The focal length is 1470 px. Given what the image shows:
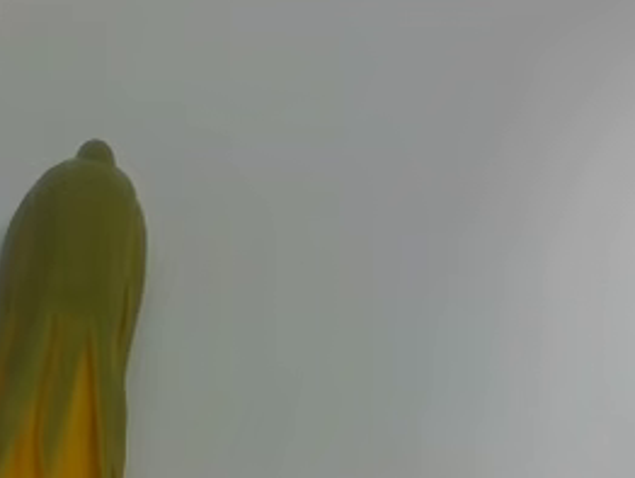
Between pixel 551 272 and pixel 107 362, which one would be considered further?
pixel 551 272

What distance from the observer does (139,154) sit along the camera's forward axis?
22.69 inches

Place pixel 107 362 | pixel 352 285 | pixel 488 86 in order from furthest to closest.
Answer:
1. pixel 488 86
2. pixel 352 285
3. pixel 107 362

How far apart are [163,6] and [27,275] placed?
0.658 ft

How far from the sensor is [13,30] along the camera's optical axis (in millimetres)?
626

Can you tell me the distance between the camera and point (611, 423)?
49.4 cm

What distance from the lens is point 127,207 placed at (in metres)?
0.506

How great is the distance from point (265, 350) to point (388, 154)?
0.111 m

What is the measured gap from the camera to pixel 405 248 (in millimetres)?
547

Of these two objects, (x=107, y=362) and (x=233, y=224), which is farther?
(x=233, y=224)

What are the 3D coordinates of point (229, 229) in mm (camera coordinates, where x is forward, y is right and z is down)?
(550, -33, -4)

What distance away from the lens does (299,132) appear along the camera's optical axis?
58.9cm

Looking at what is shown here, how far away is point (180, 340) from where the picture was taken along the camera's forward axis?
0.510m

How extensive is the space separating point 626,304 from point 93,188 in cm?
19.1

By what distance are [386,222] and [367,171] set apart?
2.9 cm

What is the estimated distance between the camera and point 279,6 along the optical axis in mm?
645

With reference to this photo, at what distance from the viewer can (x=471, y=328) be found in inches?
20.49

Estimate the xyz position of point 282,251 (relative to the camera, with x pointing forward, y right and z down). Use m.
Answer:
(0.543, -0.013, 0.004)

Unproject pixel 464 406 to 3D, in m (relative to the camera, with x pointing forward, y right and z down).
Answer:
(0.496, 0.049, 0.056)

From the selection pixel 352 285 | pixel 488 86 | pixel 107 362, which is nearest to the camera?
pixel 107 362

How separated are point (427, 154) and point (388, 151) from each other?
15 mm

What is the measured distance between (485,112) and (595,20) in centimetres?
7.8
